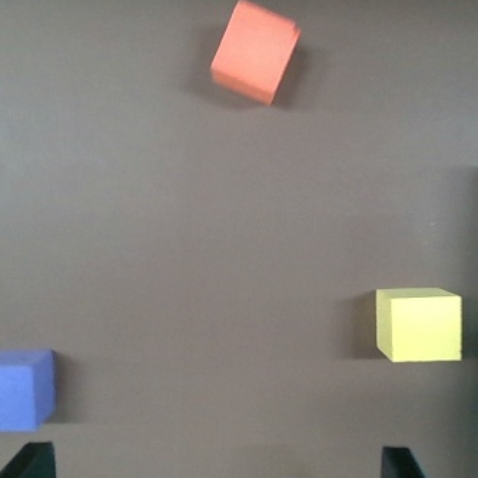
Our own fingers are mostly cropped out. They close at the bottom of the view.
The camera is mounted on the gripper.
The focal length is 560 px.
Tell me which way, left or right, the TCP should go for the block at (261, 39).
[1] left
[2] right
[2]

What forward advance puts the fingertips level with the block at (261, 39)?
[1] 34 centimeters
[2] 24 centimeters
[1]

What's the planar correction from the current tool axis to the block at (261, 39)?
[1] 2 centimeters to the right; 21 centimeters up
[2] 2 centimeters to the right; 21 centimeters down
[1]

